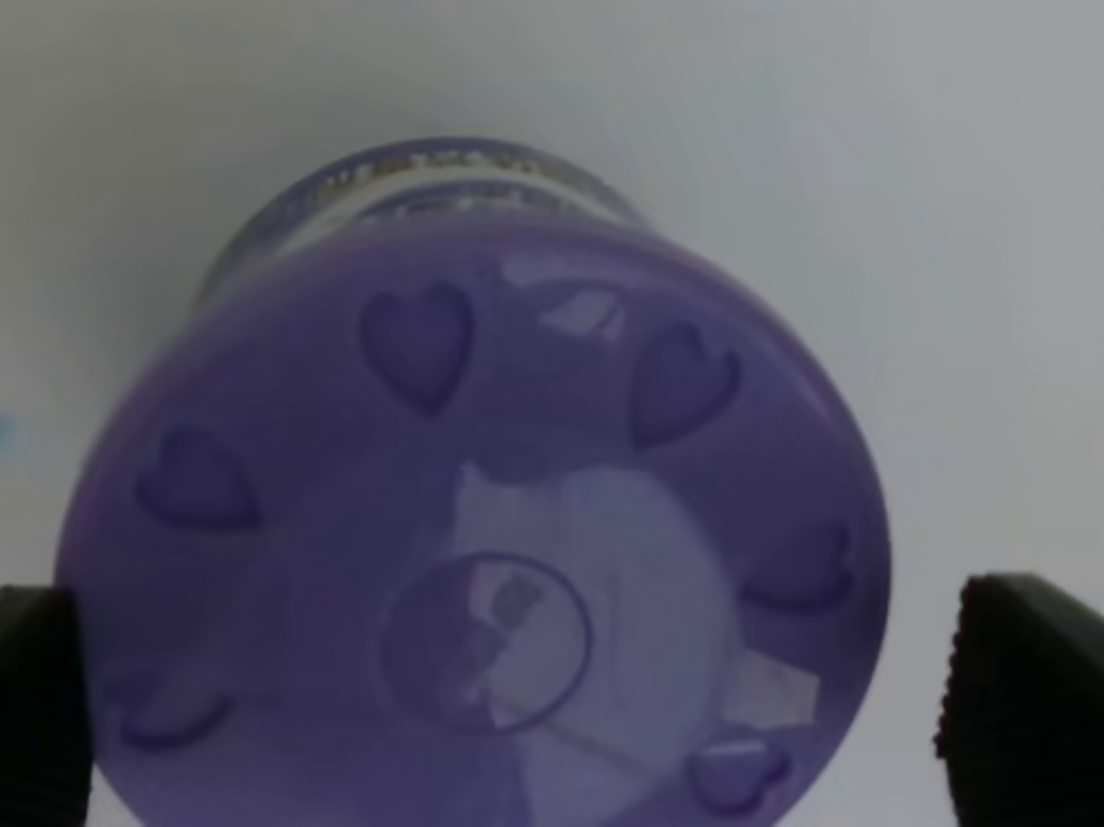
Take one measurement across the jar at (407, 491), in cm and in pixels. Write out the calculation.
True span ≈ 6.5 cm
Edges: (76, 491), (877, 491)
Span in pixels = 877 − 76 = 801 px
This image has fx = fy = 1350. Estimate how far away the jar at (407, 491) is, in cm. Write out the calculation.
Distance from the camera = focal length × true span ÷ span in pixels = 1350 × 6.5 ÷ 801 = 11.0 cm
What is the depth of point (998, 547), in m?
0.18
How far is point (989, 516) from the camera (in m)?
0.18
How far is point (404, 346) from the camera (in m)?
0.10
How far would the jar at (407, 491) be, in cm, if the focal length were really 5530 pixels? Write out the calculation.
Distance from the camera = focal length × true span ÷ span in pixels = 5530 × 6.5 ÷ 801 = 44.9 cm
